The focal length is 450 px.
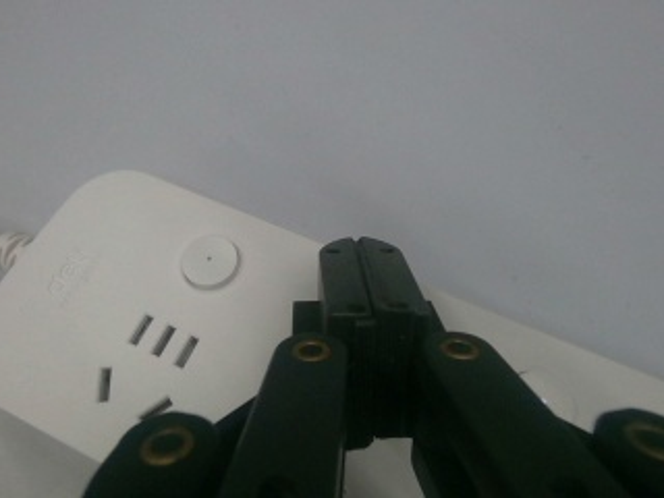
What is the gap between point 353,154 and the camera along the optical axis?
167 mm

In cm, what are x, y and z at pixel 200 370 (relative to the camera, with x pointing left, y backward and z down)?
(3.0, -10.0, 2.7)

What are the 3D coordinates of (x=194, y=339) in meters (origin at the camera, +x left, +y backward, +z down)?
(0.032, -0.103, 0.021)

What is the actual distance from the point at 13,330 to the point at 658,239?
0.195m

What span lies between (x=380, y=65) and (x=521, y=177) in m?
0.073

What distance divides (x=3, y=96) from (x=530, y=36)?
0.723 feet

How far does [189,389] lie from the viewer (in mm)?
99

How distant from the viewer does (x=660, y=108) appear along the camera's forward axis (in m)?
0.182

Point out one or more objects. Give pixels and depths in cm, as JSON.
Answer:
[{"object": "power strip", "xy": [127, 312], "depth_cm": 10.6}, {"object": "round button", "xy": [208, 258], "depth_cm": 11.1}]

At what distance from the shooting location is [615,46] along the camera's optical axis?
0.642 feet

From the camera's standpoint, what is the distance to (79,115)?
0.170 metres

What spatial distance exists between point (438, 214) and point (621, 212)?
0.063 meters

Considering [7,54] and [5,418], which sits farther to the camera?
[7,54]

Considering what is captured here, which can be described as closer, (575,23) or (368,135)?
(368,135)

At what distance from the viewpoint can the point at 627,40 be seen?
0.648ft

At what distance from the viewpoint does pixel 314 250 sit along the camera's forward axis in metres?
0.115

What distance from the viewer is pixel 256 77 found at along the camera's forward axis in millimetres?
182

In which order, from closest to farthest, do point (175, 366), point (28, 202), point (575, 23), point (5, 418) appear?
1. point (175, 366)
2. point (5, 418)
3. point (28, 202)
4. point (575, 23)
